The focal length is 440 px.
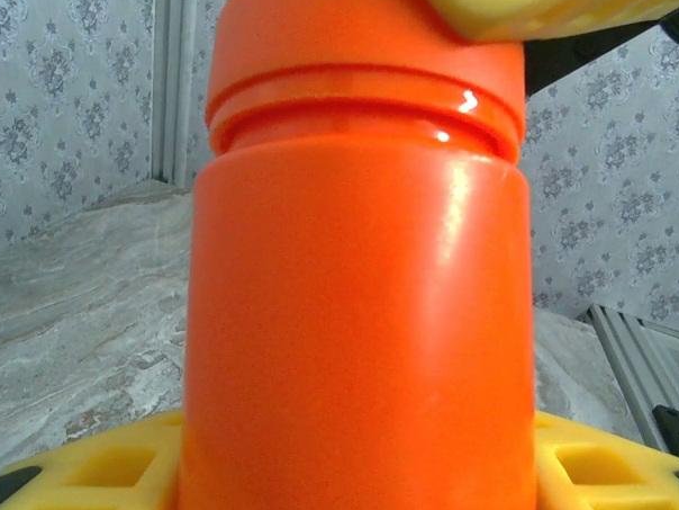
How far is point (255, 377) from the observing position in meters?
0.049

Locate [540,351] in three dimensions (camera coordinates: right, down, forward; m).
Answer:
(0.251, 0.121, 0.543)

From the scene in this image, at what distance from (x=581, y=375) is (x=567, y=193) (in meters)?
0.258

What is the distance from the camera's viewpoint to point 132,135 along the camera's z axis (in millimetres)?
658

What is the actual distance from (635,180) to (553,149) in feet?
0.396

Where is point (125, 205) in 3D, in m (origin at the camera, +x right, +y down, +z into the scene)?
(-0.294, -0.068, 0.607)

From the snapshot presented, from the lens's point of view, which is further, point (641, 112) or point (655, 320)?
point (655, 320)

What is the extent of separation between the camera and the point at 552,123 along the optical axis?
23.29 inches

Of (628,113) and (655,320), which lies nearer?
(628,113)

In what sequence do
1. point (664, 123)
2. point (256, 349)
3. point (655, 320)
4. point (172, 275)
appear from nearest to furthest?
point (256, 349) < point (172, 275) < point (664, 123) < point (655, 320)

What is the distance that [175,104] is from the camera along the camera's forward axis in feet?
2.260

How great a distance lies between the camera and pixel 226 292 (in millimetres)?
51

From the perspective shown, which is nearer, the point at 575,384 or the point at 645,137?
the point at 575,384

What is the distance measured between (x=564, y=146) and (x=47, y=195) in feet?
2.207

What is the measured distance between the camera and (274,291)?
0.049 metres

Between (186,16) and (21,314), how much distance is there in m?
0.462

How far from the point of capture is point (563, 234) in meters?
0.651

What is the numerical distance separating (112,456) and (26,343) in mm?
388

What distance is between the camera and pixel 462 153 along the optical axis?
0.164ft

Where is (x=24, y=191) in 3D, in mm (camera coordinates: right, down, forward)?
(-359, -72, 504)

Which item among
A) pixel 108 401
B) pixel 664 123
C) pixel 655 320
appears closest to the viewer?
pixel 108 401

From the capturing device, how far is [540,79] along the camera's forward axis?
12.9 centimetres

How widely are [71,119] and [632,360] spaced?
779mm
